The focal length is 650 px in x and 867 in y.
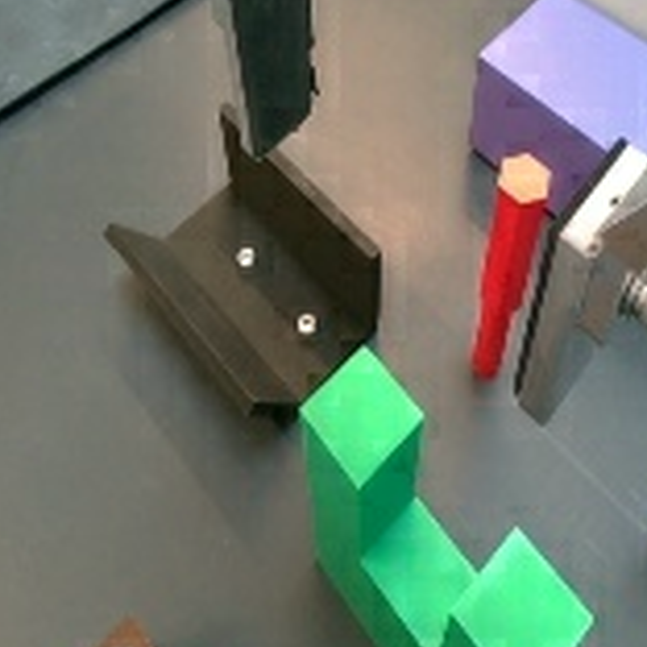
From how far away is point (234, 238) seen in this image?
0.382 metres

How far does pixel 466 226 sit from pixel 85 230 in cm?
22.9

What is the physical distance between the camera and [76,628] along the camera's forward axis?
28.8cm

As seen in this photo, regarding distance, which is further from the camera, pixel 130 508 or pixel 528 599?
pixel 130 508

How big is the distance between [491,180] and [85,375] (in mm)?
253

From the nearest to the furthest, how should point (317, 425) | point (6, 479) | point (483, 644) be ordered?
1. point (483, 644)
2. point (317, 425)
3. point (6, 479)

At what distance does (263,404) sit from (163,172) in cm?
17.2

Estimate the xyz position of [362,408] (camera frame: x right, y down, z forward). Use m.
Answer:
(0.013, 0.022, 0.217)

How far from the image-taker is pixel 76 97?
45.8cm

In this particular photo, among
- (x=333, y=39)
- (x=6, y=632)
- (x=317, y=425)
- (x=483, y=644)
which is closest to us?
(x=483, y=644)

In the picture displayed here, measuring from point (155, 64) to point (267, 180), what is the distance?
160 mm

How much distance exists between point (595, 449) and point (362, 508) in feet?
0.520

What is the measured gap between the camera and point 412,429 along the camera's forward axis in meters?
0.212

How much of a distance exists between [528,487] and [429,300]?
0.319 feet

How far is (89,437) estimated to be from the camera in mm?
333

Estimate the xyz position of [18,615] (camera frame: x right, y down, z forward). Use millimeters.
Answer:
(-137, 99, 292)

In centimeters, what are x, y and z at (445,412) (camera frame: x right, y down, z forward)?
(6.3, 3.4, 32.8)

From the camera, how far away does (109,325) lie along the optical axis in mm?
366

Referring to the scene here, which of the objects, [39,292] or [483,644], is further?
[39,292]

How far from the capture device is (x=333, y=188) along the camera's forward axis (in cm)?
40.6

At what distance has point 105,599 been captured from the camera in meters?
0.293

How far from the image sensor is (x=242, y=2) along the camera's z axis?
13.3 cm

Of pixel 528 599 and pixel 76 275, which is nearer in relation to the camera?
pixel 528 599
